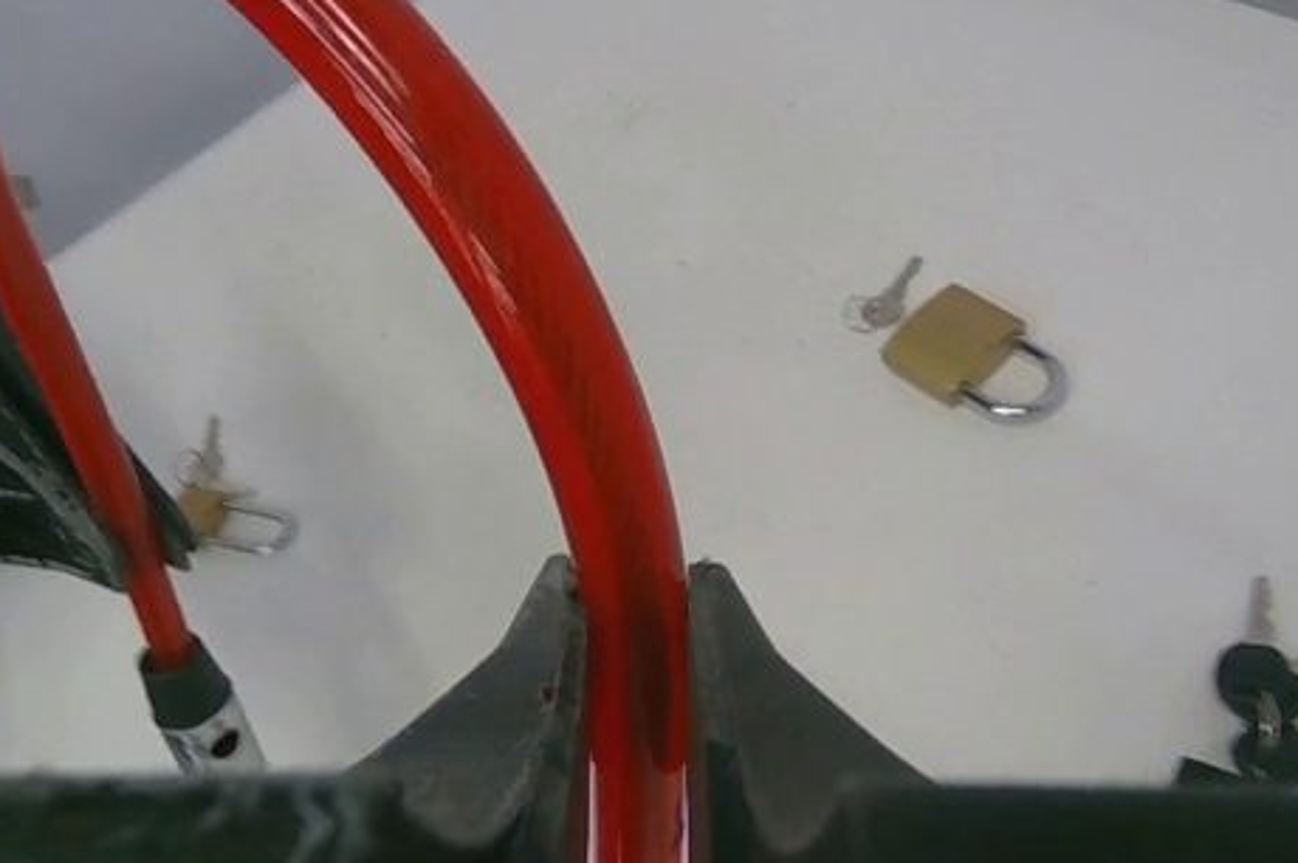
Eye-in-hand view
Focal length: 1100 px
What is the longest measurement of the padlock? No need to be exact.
7 cm

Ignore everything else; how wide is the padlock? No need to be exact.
4 cm

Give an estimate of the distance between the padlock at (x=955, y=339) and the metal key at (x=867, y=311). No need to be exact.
6 cm

